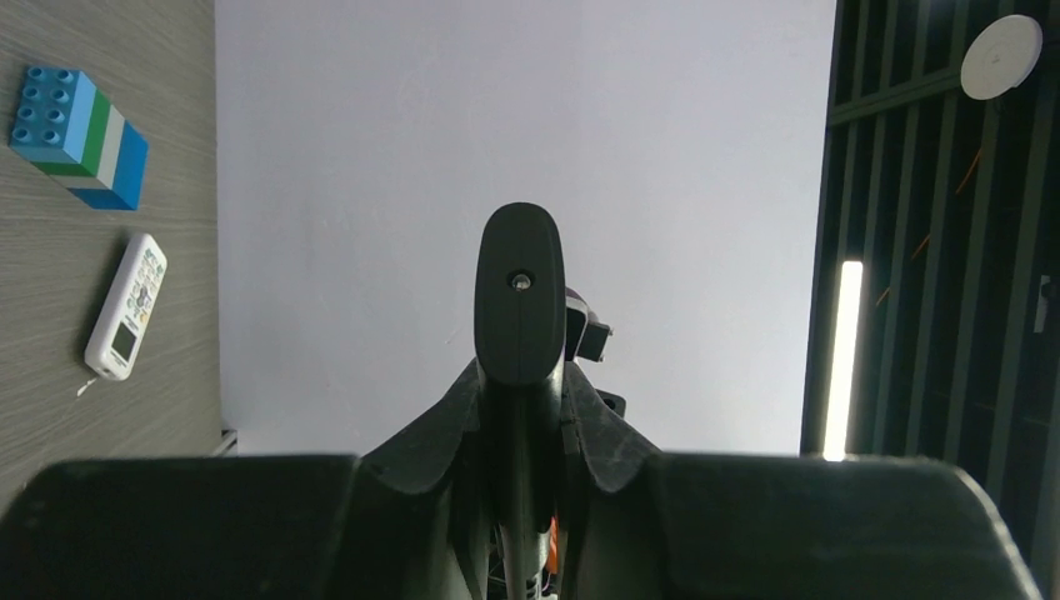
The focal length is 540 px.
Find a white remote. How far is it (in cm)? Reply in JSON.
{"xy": [115, 340], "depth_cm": 44.3}
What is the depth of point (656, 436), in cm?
89.7
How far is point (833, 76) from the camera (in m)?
2.41
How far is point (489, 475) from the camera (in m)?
0.10
